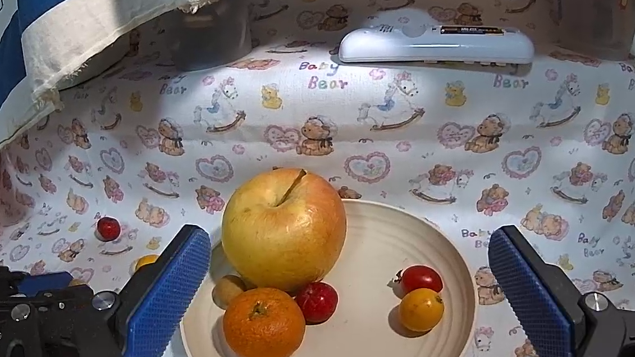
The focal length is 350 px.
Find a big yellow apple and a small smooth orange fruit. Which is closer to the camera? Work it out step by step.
Big yellow apple: at (283, 220), depth ≈ 20.0 cm
Small smooth orange fruit: at (264, 326), depth ≈ 16.4 cm
Comparison: 16.4 < 20.0
Closer to the camera: small smooth orange fruit
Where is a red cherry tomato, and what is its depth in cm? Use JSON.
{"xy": [317, 301], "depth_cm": 19.8}
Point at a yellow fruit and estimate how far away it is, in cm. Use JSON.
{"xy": [420, 311], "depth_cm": 18.3}
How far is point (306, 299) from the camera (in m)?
0.198
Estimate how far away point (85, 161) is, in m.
0.303
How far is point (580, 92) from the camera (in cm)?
22.5
